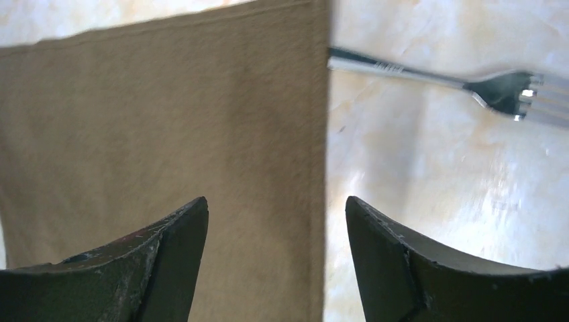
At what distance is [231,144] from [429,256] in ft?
0.59

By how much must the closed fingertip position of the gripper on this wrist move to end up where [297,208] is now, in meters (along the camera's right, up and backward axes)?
(0.014, -0.014, -0.068)

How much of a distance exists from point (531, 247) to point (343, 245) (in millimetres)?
108

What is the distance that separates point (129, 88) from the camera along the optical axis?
0.892 ft

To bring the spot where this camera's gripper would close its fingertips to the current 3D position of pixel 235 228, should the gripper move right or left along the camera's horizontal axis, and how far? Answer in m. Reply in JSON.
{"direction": "left", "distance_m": 0.038}

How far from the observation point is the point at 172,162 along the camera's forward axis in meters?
0.26

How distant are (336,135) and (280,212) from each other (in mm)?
73

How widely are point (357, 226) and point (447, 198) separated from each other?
8.2 cm

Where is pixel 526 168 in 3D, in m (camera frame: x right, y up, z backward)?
(0.132, -0.003, -0.156)

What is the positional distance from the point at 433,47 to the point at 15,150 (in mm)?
485

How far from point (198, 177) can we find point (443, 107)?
19.3 centimetres

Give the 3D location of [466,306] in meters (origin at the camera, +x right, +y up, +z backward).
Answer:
(0.034, -0.027, -0.054)

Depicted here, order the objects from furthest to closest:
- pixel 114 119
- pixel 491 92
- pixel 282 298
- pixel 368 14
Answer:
pixel 114 119, pixel 282 298, pixel 368 14, pixel 491 92

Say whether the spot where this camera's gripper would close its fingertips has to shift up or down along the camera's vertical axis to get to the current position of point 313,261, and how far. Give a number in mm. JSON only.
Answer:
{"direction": "down", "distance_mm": 53}

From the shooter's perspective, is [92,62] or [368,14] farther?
[92,62]

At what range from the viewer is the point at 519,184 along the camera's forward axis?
15.9cm

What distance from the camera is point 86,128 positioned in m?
0.31

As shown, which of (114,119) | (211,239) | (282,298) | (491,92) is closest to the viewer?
(491,92)

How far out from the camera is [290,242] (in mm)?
223

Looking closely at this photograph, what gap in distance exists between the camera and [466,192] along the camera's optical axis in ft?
0.56

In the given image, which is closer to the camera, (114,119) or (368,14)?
(368,14)

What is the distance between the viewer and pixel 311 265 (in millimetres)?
219

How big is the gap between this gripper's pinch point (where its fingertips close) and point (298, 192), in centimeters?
6.7

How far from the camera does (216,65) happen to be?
0.750ft

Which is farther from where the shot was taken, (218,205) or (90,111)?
(90,111)

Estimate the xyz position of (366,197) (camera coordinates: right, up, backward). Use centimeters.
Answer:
(5.5, -2.3, -19.5)

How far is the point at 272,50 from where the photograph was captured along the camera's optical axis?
0.682ft
